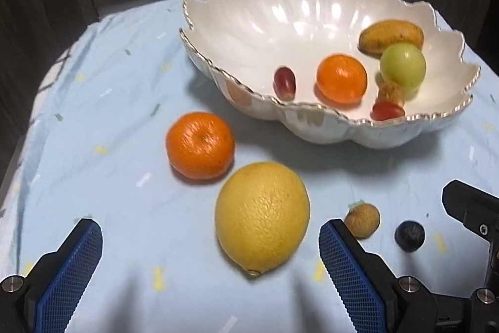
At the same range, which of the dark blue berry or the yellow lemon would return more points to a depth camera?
The yellow lemon.
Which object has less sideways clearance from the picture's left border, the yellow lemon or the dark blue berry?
The yellow lemon.
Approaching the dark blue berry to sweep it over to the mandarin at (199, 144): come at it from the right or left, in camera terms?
Right.
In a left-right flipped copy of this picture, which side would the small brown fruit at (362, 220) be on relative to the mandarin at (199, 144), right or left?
Left.
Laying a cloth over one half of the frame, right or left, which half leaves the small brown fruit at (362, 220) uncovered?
Left.
